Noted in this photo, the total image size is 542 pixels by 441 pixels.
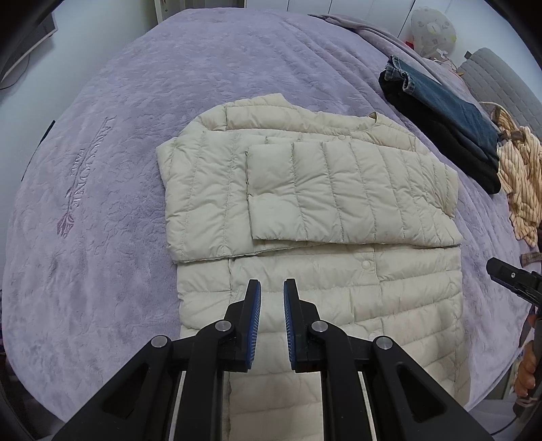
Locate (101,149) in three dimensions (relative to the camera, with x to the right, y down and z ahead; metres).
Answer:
(-0.294, -0.141, 0.248)

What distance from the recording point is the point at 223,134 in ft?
0.777

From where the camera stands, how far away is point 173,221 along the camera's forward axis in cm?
19.5

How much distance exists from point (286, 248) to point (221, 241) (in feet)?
0.214

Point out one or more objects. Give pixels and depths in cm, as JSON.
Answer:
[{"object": "purple bed cover", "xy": [102, 204], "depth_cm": 21.9}, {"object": "jacket", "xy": [305, 221], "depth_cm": 21.5}]

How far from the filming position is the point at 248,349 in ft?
0.209

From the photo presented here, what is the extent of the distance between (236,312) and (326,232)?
0.148 meters

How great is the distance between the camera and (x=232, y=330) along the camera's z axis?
7.0 centimetres

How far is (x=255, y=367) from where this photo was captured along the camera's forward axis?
161 millimetres

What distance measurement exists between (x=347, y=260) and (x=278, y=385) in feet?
0.487

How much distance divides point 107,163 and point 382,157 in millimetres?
405

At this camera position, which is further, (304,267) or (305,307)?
(304,267)

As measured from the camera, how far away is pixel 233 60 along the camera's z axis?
0.373 metres

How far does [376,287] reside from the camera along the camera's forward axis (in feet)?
0.676

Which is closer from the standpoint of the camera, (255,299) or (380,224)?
(255,299)

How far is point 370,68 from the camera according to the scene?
0.437 m

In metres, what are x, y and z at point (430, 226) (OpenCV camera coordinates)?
(0.227, -0.007, 0.238)

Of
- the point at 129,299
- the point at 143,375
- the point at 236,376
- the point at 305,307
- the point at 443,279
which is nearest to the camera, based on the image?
the point at 143,375
